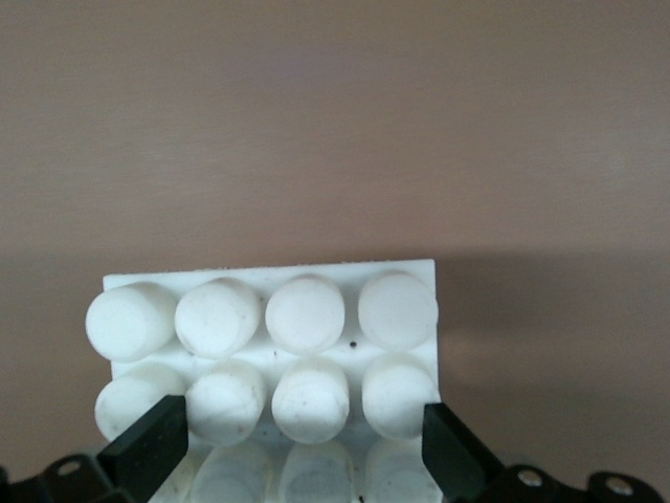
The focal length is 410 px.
| the point at (121,484) distance from viewpoint (mm) | 104 |
| camera-to-point at (203,64) distance (mm) | 153 |
| Euclidean distance the point at (254,486) to the point at (210,101) (mm) | 140 |
| lens-to-point at (254,486) distance (mm) | 136 |
| the point at (210,101) depth (from camera) (mm) | 154 |
